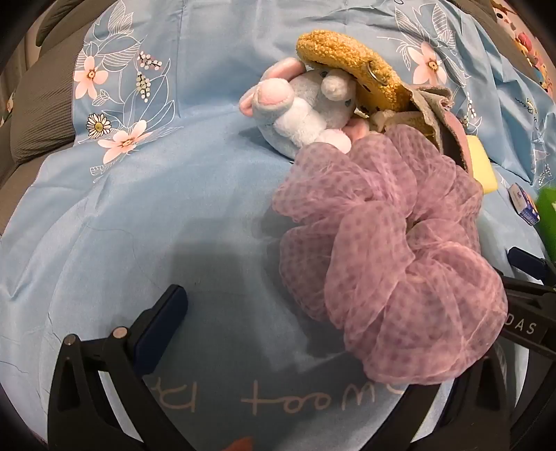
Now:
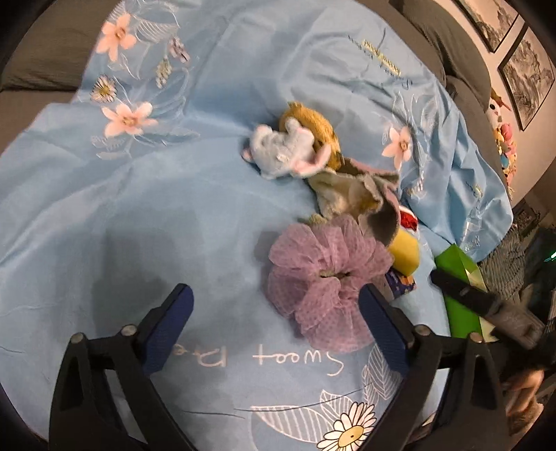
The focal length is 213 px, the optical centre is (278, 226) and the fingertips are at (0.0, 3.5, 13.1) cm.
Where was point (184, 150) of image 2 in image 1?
[167, 143]
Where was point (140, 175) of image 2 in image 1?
[118, 182]
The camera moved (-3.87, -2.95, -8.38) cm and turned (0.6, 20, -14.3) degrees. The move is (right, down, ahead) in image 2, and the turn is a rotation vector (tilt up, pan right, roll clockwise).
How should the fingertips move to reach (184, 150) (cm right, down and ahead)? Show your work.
In image 1: (167, 143)
Lens distortion: noticeable, but triangulation still works here
With the camera's turn undone = (167, 143) rotated by (-0.6, -20, 14.3) degrees = (83, 80)
Parallax in x = 83 - 184 = -101 px
Pixels from centre = 83 - 278 = -195 px
Depth = (focal length · move right - pixels from centre · move ahead) / parallax = (213 · (-3.87) - (-195) · (-8.38)) / (-101) = (-824.31 - 1634.1) / (-101) = -2458.41 / (-101) = 24.3 cm
Right of the camera ≈ -12.0 cm
Down from the camera ≈ -9.9 cm
From the fingertips = (right, down, depth) - fingertips = (-12.0, -9.9, 24.3) - (0.0, 3.5, 13.1) = (-12.0, -13.4, 11.2) cm
Between the fingers? no
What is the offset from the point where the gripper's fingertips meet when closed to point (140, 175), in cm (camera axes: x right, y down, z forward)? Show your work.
In image 1: (118, 182)
Lens distortion: too large to triangulate
Depth ≈ 18.4 cm
Right of the camera ≈ -14.3 cm
Down from the camera ≈ -5.3 cm
From the fingertips = (right, down, depth) - fingertips = (-14.3, -5.3, 18.4) - (0.0, 3.5, 13.1) = (-14.3, -8.8, 5.3) cm
Between the fingers? no
